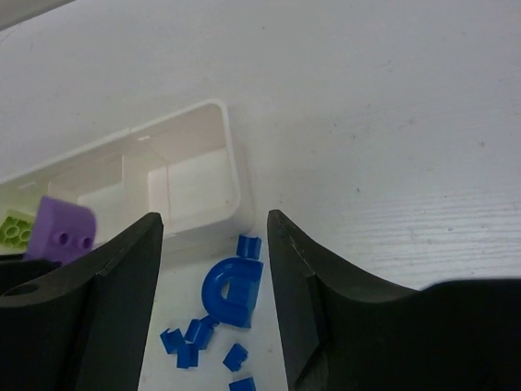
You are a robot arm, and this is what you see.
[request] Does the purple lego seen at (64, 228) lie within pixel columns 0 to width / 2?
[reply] yes
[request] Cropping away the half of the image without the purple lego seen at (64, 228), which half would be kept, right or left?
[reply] left
